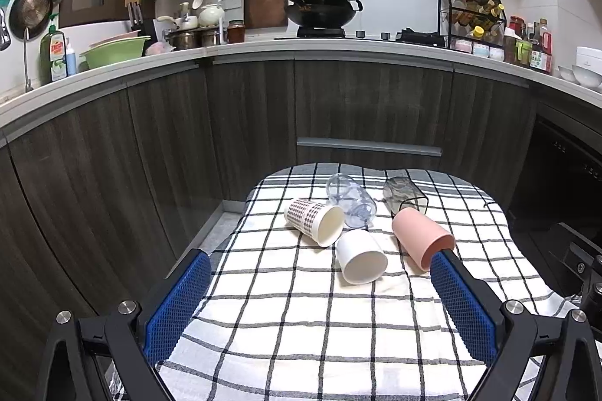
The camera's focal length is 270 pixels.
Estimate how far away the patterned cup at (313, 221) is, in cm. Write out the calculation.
Physical size ≈ 6.2 cm
Edge pixels: (304, 234), (325, 204)
Apparent size = √((325 - 304)² + (234 - 204)²) = 37 px
Depth = focal length · physical size / apparent size = 270 · 6.2 / 37 = 45.2 cm
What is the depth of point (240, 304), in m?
0.334
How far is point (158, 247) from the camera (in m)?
0.779
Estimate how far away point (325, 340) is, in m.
0.289
